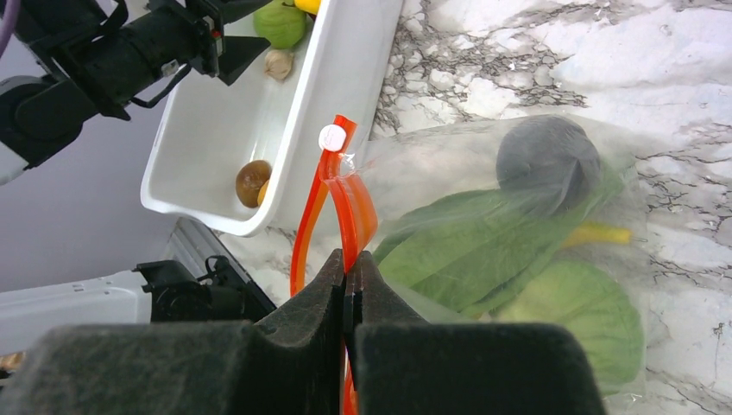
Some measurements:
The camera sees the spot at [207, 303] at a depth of 19.7 in.
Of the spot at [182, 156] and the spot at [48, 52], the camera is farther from the spot at [182, 156].
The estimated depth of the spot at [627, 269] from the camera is 11.2 in.
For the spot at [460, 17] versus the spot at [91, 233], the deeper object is the spot at [91, 233].
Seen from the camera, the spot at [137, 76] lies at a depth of 14.3 in.
